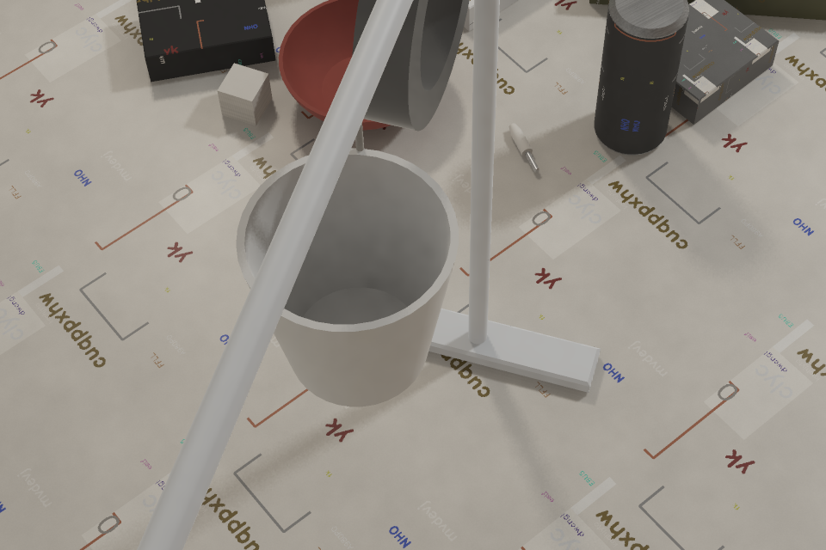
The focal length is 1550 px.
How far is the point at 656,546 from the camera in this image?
956 mm

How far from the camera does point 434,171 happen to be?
111.7cm

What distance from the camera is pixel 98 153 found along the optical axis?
113.2 cm

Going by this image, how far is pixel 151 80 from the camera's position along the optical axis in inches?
45.88

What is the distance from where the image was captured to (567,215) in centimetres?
109.3

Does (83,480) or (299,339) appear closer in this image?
(299,339)

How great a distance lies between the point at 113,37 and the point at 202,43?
0.09 metres

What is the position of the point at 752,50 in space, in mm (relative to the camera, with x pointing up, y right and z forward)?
(165, 249, 1135)

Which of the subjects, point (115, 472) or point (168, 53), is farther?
point (168, 53)

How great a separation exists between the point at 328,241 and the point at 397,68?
0.08 m

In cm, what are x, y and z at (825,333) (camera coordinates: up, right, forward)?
(-3.9, 27.6, 103.6)

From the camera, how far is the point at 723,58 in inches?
44.54

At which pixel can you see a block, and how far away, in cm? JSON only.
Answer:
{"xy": [244, 94], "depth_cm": 112.3}

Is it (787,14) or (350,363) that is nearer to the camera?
(350,363)

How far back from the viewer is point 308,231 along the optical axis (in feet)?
1.68

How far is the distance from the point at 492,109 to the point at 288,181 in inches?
10.52

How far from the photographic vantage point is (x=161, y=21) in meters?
1.16

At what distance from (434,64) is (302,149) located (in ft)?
1.46

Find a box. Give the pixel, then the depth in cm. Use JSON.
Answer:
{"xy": [718, 58], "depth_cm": 113.1}
